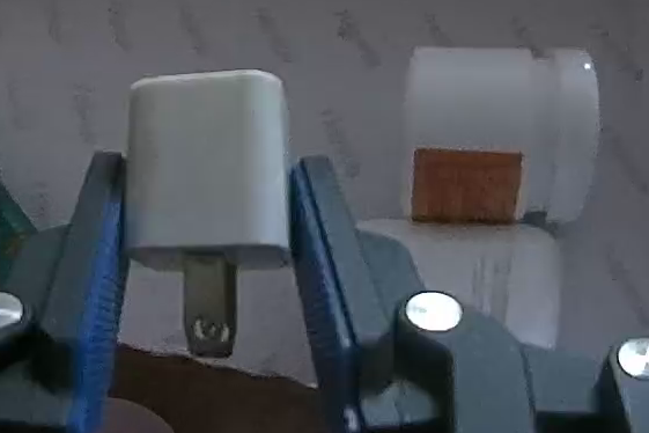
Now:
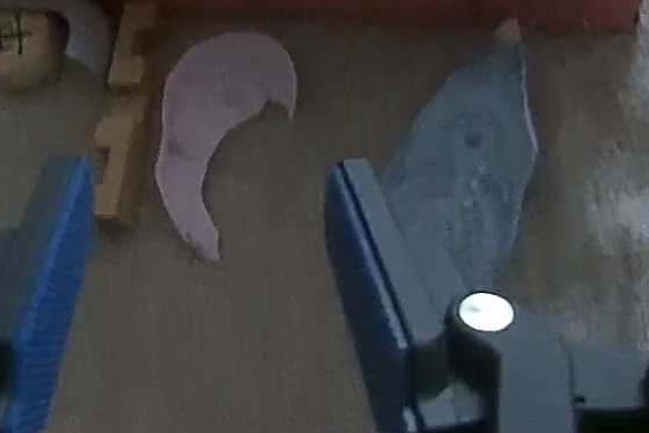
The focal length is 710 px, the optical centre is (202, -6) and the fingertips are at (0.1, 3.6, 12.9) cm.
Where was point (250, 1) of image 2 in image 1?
[143, 363]
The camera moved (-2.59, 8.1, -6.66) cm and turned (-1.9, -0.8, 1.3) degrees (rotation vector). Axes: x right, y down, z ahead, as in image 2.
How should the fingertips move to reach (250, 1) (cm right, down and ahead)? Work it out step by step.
Match in image 1: (143, 363)
Lens distortion: too large to triangulate
Depth by eye ≈ 22.0 cm
Right of the camera = (x - centre x) × depth / focal length = (250 - 202) × 22.0 / 710 = 1.5 cm
Down from the camera = (y - centre y) × depth / focal length = (1 - (-6)) × 22.0 / 710 = 0.2 cm
From the fingertips = (right, down, depth) - fingertips = (1.5, 0.2, 22.0) - (0.1, 3.6, 12.9) = (1.4, -3.4, 9.1) cm
Would closing now pinch that exact spot? no
